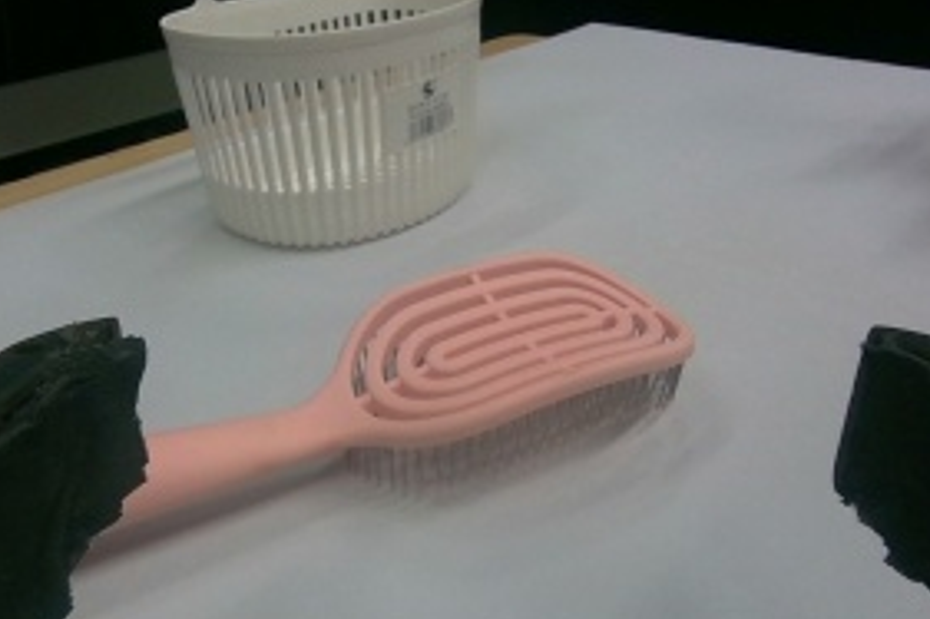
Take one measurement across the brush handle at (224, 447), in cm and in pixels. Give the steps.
Real span ≈ 1.9 cm
Edge pixels: (217, 425), (239, 488)
Span in pixels = √((239 − 217)² + (488 − 425)²) = 67 px
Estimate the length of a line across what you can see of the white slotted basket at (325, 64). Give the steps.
Real span ≈ 14.1 cm
Edge pixels: (177, 79), (475, 93)
Span in pixels = √((475 − 177)² + (93 − 79)²) = 298 px
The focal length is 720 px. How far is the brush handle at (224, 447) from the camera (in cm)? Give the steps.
Distance = focal length × real span / span in pixels = 720 × 1.9 / 67 = 20.4 cm
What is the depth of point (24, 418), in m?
0.068
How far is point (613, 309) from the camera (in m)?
0.242
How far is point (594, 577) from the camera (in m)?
0.191
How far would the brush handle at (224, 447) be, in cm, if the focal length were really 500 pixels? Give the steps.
Distance = focal length × real span / span in pixels = 500 × 1.9 / 67 = 14.2 cm
